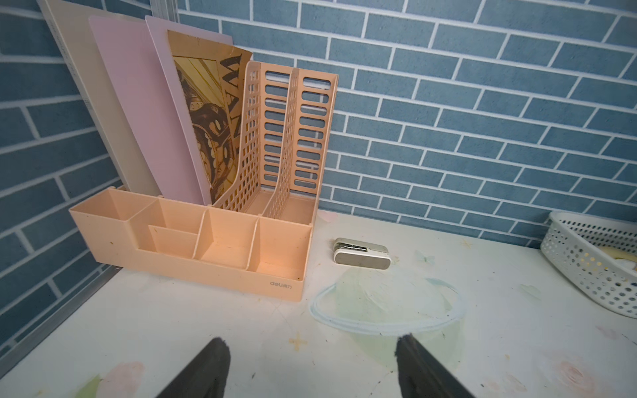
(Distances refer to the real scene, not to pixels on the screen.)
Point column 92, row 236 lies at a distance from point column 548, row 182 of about 88.5 cm.
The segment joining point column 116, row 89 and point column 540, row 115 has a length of 72.9 cm.
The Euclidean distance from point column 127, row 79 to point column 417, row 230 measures 60.8 cm.
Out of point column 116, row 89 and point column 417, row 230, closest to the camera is point column 116, row 89.
